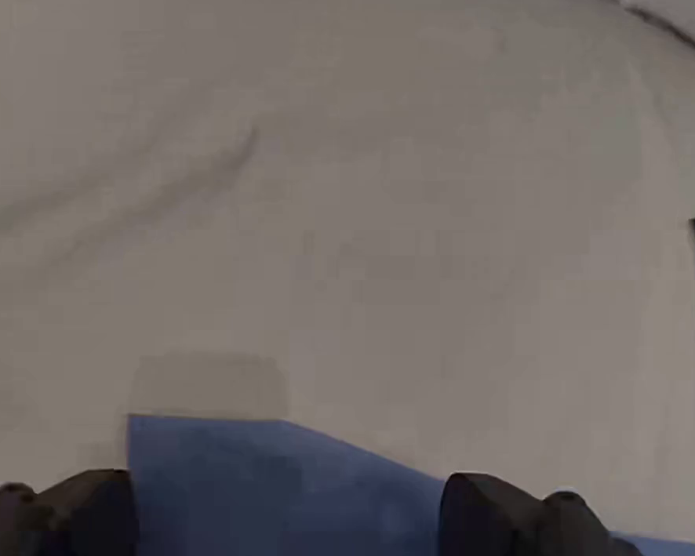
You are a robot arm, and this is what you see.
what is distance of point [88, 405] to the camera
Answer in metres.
0.108
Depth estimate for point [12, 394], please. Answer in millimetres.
102
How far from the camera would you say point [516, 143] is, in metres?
0.233
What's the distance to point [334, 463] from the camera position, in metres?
0.119
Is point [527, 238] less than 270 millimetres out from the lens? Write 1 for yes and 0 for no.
1
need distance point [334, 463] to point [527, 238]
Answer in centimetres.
13.0
